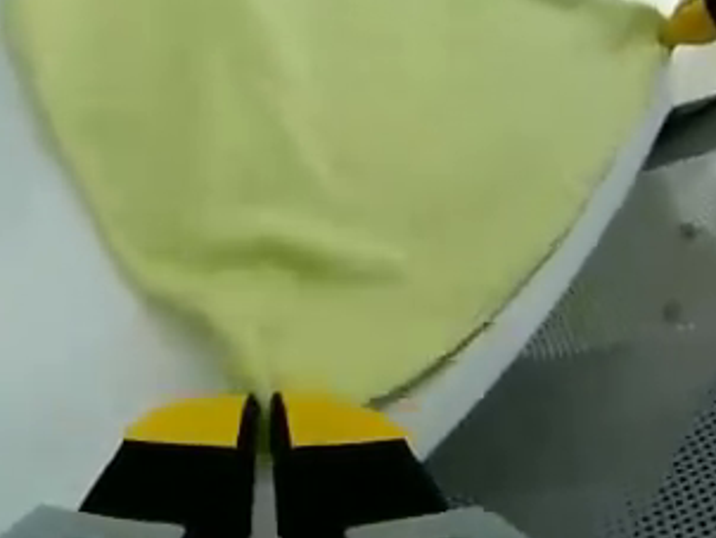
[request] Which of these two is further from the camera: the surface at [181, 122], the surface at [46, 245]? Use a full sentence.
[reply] Of the surface at [181, 122] and the surface at [46, 245], the more distant from the viewpoint is the surface at [181, 122].
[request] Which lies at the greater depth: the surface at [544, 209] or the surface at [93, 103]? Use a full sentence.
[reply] Of the surface at [544, 209] and the surface at [93, 103], the more remote from the camera is the surface at [544, 209].
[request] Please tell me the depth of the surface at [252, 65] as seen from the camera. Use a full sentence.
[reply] The distance from the camera to the surface at [252, 65] comes out to 7.1 inches.
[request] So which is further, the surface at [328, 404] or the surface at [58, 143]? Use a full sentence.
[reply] As for the surface at [328, 404] and the surface at [58, 143], the farther away is the surface at [58, 143].
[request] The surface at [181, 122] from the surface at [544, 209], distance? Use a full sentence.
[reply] The vector from the surface at [181, 122] to the surface at [544, 209] has a length of 6.1 inches.
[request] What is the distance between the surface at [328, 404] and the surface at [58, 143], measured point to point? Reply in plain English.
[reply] Straight-line distance, the surface at [328, 404] to the surface at [58, 143]: 4.9 inches.
